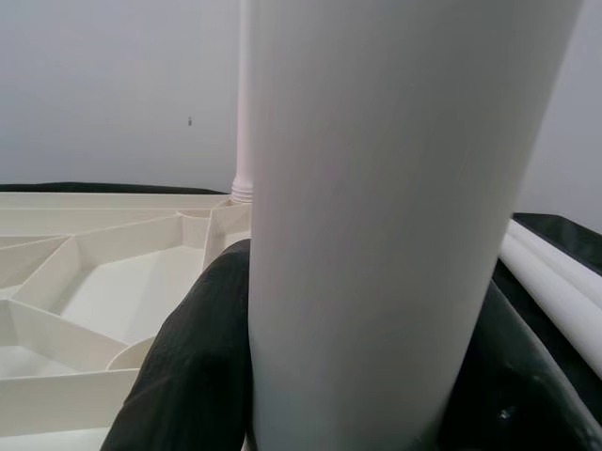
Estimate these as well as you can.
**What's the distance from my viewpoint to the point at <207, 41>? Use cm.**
50.3 centimeters.

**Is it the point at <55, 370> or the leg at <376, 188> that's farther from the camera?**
The point at <55, 370>.

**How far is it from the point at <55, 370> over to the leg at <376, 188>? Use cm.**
23.5 centimeters.

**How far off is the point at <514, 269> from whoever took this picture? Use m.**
0.323 meters.

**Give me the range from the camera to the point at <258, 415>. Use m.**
0.063 meters.

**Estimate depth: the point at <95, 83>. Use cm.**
53.4 centimeters.

